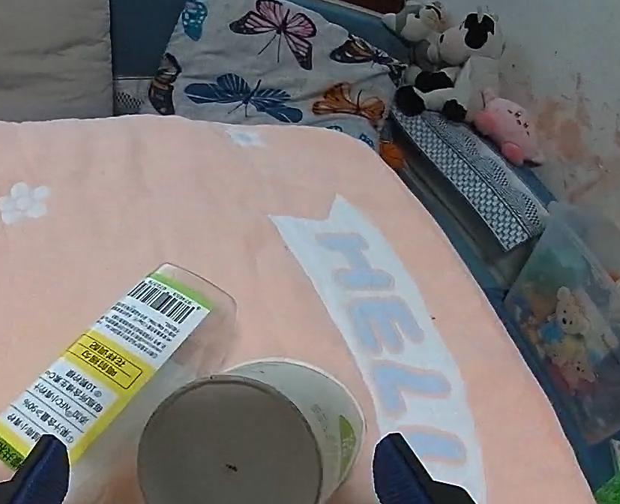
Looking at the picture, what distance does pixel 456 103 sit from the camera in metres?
1.145

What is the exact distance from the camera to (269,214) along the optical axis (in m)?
0.351

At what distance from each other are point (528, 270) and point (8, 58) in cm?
112.8

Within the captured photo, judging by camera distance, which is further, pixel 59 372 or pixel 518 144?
pixel 518 144

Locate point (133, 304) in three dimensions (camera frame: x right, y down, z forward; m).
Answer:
(-0.071, 0.020, 0.177)

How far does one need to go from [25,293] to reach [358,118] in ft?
3.330

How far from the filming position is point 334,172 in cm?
43.6

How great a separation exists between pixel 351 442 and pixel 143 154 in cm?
29.0

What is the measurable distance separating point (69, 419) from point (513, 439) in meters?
0.264

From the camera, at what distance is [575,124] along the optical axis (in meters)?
1.031

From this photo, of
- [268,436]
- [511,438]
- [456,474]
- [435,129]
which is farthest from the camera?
[435,129]

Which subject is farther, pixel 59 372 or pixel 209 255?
pixel 209 255

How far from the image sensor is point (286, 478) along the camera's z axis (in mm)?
105

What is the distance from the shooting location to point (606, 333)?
0.706 metres

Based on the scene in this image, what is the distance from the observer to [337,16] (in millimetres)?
1159

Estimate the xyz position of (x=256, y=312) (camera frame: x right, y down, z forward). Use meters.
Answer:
(-0.032, 0.036, 0.271)

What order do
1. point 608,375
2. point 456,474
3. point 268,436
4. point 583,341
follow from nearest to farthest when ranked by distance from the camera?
point 268,436, point 456,474, point 608,375, point 583,341

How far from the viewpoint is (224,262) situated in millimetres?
292

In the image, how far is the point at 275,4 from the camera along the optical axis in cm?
98.2

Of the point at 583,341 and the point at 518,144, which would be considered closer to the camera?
the point at 583,341

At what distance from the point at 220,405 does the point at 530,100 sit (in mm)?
1309

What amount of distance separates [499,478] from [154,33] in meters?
1.064

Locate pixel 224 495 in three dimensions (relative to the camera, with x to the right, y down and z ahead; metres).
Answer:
(-0.020, 0.062, 0.105)
